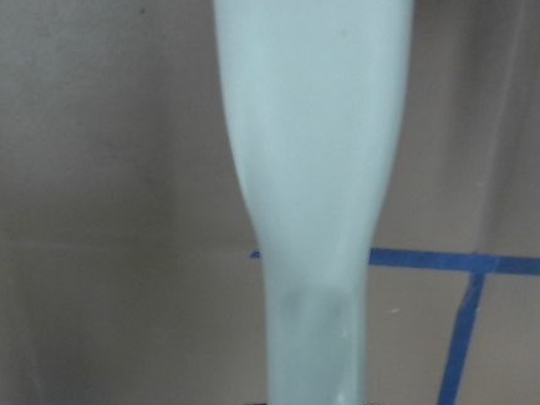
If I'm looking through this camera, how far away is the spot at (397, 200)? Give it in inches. 10.7 in.
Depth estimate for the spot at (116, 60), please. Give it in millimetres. 257 mm.
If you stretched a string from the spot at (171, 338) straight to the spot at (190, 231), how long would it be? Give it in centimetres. 7.1 cm.
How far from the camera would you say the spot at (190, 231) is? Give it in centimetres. 29.1 cm.
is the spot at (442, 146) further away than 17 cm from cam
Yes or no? Yes.
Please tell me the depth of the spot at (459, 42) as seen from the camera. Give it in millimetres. 241 mm.
